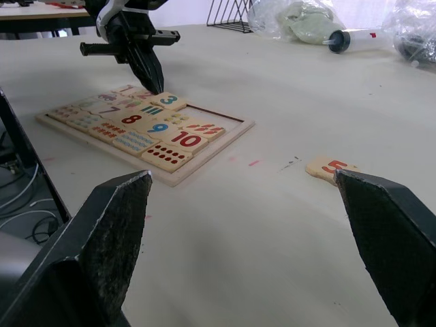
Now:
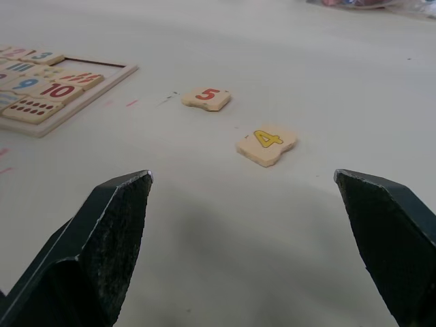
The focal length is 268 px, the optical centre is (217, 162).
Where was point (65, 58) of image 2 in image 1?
[187, 105]
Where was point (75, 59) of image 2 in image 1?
[196, 107]
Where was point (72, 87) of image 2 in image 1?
[199, 138]
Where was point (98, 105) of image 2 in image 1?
[222, 160]
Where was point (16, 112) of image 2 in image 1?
[153, 156]
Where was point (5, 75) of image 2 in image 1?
[140, 117]
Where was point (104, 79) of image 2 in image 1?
[226, 133]
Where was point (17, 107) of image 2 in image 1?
[153, 152]
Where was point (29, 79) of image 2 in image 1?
[160, 123]
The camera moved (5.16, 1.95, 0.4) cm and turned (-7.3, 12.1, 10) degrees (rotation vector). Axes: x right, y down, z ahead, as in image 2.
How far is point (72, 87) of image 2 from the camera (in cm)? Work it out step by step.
Match in image 1: (199, 138)
Lens distortion: small
Without the rotation = (199, 138) rotated by (7.3, -12.1, -10) degrees = (132, 110)
Parallax in x = 132 - 72 = 60 px
Pixels from centre = 132 - 217 = -85 px
Depth = (focal length * move right - pixels from centre * move ahead) / parallax = (268 * 5.16 - (-85) * 0.4) / 60 = (1382.88 - (-34)) / 60 = 1416.88 / 60 = 23.6 cm
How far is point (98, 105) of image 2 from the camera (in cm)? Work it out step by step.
Match in image 1: (222, 160)
Lens distortion: small
Without the rotation = (222, 160) rotated by (7.3, -12.1, -10) degrees = (161, 129)
Parallax in x = 161 - 98 = 63 px
Pixels from centre = 161 - 217 = -56 px
Depth = (focal length * move right - pixels from centre * move ahead) / parallax = (268 * 5.16 - (-56) * 0.4) / 63 = (1382.88 - (-22.4)) / 63 = 1405.28 / 63 = 22.3 cm
